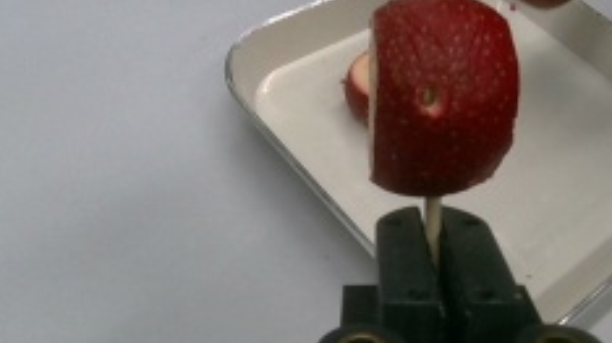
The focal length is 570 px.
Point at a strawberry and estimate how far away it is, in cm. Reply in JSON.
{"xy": [443, 98], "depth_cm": 8.1}
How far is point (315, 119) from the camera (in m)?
0.211
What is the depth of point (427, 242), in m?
0.096
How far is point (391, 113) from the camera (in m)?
0.083
